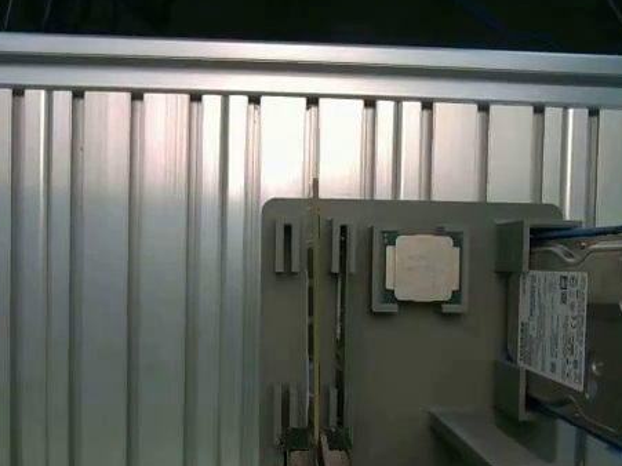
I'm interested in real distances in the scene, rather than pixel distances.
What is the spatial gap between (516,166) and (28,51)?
0.342m

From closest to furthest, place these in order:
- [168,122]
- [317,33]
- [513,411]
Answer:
[513,411] < [168,122] < [317,33]

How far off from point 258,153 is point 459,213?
144 millimetres

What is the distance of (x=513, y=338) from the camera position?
357mm

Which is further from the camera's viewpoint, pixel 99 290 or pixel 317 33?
pixel 317 33

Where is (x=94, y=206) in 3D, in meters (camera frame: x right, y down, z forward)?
(-0.148, -0.018, 0.366)

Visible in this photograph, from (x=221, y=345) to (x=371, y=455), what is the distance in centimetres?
12.7

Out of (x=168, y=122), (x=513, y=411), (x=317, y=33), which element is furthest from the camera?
(x=317, y=33)

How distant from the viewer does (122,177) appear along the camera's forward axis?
14.51 inches

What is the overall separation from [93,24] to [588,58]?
3.581ft

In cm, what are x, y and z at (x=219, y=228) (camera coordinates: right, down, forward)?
(-6.3, -0.3, 37.3)

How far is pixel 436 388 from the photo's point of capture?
367mm

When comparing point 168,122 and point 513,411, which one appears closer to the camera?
point 513,411

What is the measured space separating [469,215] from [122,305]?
0.804ft

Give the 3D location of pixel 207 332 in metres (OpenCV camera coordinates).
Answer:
(-0.071, 0.069, 0.367)

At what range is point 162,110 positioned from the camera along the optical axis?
374 millimetres

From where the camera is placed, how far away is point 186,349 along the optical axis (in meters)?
0.365

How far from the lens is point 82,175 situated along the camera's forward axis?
368 millimetres

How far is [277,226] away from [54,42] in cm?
19.7

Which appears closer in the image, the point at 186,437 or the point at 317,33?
the point at 186,437

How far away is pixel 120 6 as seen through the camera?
119.8cm

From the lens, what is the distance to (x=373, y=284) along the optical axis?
1.177 ft

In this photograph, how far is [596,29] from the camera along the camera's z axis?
4.223 ft
